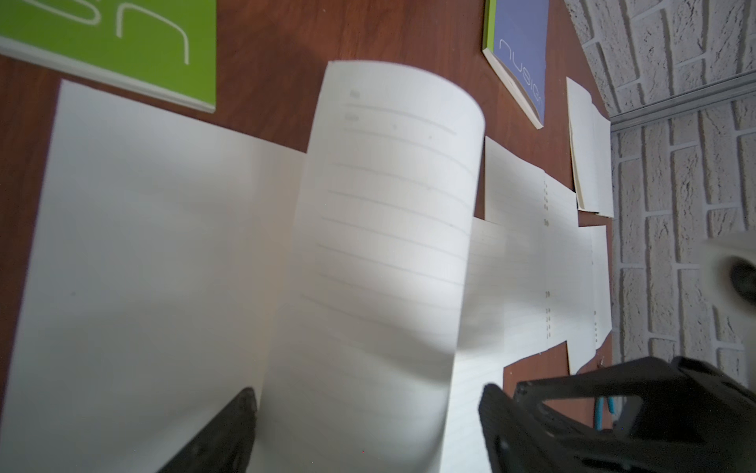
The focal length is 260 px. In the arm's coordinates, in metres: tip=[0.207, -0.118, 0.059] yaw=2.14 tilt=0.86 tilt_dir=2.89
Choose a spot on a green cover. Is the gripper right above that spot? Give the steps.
Green cover: at (77, 28)
Going straight down, the gripper lands at: (313, 355)
Gap right in the image: about -0.084 m
Gap up in the image: about 0.112 m
Image right, in the arm's axes = (cos(yaw), sin(yaw)) = (cos(2.14), sin(2.14)) = (-0.539, 0.842)
Image up, in the arm's axes = (-sin(yaw), cos(yaw)) = (-0.842, -0.539)
Move = gap right * image right + gap up * image up = -0.084 * (-0.539, 0.842) + 0.112 * (-0.842, -0.539) = (-0.049, -0.131) m
New position = tip + move = (0.207, -0.118) + (-0.049, -0.131) = (0.158, -0.249) m
Length of the move = sqrt((-0.049)^2 + (-0.131)^2) = 0.140 m
Lined up (within 0.02 m)? 0.140 >= 0.02, so no
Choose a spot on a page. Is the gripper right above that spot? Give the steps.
Page: at (166, 214)
Going straight down, the gripper lands at: (313, 355)
Gap right in the image: about -0.060 m
Gap up in the image: about 0.060 m
Image right, in the arm's axes = (cos(yaw), sin(yaw)) = (cos(2.14), sin(2.14)) = (-0.539, 0.842)
Image up, in the arm's axes = (-sin(yaw), cos(yaw)) = (-0.842, -0.539)
Move = gap right * image right + gap up * image up = -0.060 * (-0.539, 0.842) + 0.060 * (-0.842, -0.539) = (-0.018, -0.083) m
New position = tip + move = (0.207, -0.118) + (-0.018, -0.083) = (0.189, -0.201) m
Length of the move = sqrt((-0.018)^2 + (-0.083)^2) = 0.085 m
Lined up (within 0.02 m)? 0.085 >= 0.02, so no
